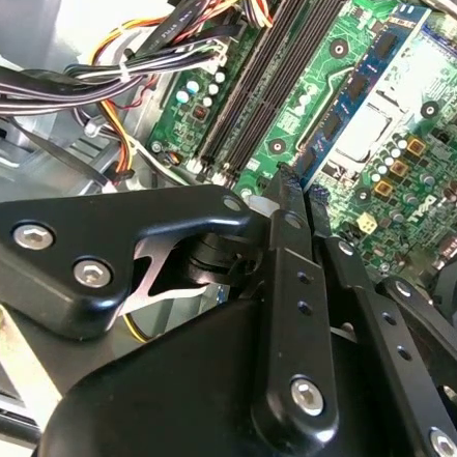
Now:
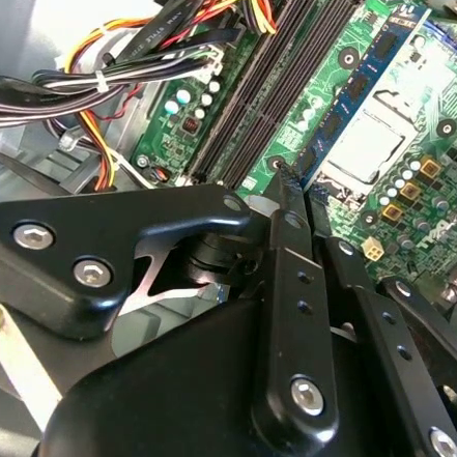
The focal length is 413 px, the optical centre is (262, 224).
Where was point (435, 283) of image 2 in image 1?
[426, 254]
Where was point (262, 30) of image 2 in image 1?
[261, 25]
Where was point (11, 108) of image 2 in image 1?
[50, 96]
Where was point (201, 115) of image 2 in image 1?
[209, 103]
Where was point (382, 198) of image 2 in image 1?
[374, 175]
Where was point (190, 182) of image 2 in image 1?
[199, 167]
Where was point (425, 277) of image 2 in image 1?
[416, 249]
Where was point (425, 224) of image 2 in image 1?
[414, 199]
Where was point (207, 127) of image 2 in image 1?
[214, 114]
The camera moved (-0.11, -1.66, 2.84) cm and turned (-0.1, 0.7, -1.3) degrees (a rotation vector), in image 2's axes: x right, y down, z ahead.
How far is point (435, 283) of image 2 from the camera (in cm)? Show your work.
Match in image 1: (426, 254)
Lens distortion: small
With the camera's turn undone = (426, 254) rotated by (0.1, -0.7, 1.3) degrees = (419, 257)
Parallax in y = 257 − 283 = -26 px
Pixels from centre = 257 − 224 = 33 px
Depth = (focal length × move down − pixels from centre × move ahead) ÷ parallax = (413 × (-1.66) − 33 × 2.84) ÷ (-26) = (-685.58 − 93.72) ÷ (-26) = -779.3 ÷ (-26) = 30.0 cm
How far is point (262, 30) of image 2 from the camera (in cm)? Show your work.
Match in image 1: (261, 25)
Lens distortion: small
With the camera's turn undone = (261, 25) rotated by (0.1, -0.7, 1.3) degrees = (260, 24)
Parallax in y = 24 − 30 = -6 px, too small to triangulate
Depth by eye ≈ 16.7 cm
